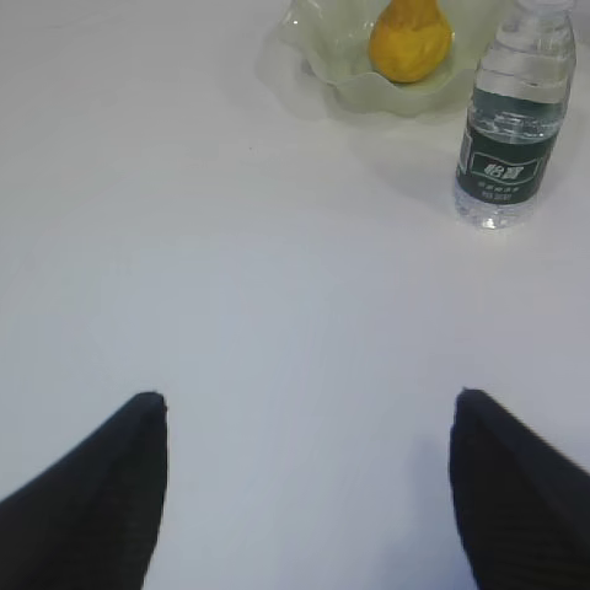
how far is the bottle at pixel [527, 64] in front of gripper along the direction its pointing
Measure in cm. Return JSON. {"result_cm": 27.7}
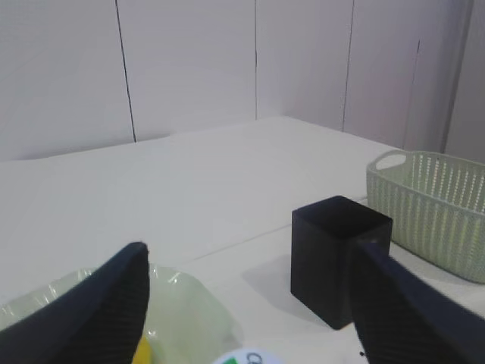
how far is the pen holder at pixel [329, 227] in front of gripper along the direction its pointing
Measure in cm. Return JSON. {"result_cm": 22.2}
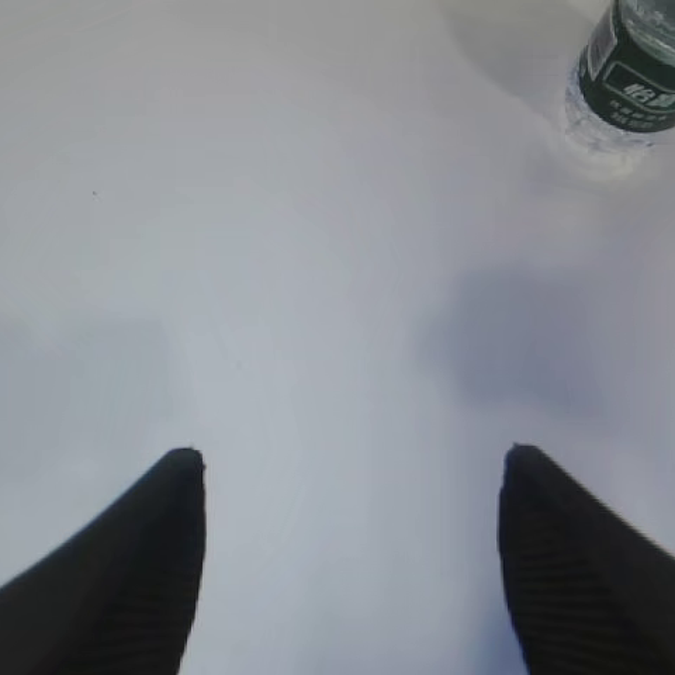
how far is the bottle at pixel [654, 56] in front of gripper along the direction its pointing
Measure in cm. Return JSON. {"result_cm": 19.5}
